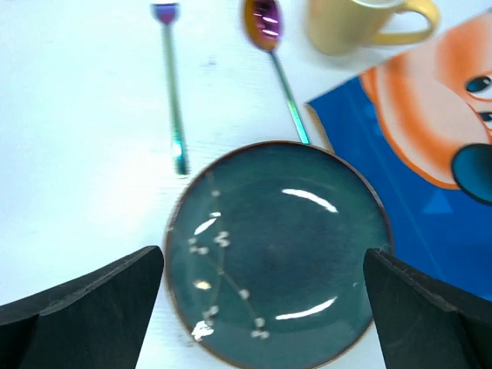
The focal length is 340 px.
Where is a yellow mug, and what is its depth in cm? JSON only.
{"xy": [340, 25], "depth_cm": 28.9}
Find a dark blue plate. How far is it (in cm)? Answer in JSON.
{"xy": [274, 227], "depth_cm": 33.0}
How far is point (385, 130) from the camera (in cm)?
35.6
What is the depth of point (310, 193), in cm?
33.3
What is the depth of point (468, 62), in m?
0.372
